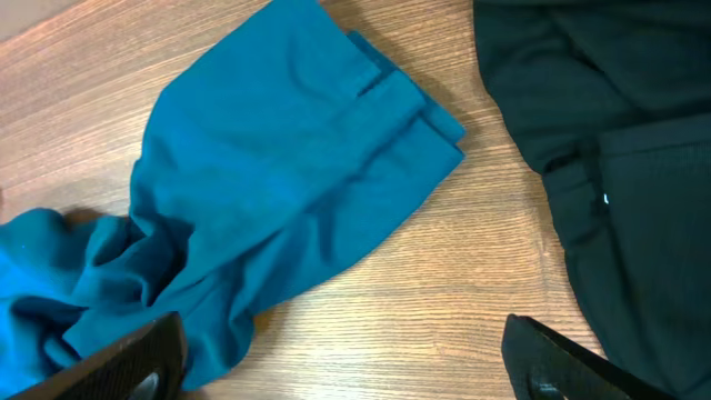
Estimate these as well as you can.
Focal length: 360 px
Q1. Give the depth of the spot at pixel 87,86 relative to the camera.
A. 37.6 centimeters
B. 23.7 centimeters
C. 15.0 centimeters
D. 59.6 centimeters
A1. A

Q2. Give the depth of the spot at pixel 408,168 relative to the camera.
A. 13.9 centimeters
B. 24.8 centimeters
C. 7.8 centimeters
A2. B

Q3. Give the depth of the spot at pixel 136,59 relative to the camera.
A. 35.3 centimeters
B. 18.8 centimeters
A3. A

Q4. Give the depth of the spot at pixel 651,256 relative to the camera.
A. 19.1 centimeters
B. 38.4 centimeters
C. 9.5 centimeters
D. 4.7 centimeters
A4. A

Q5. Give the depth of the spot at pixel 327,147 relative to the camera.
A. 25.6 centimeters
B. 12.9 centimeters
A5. A

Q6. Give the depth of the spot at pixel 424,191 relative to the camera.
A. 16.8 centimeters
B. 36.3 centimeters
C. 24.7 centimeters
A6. C

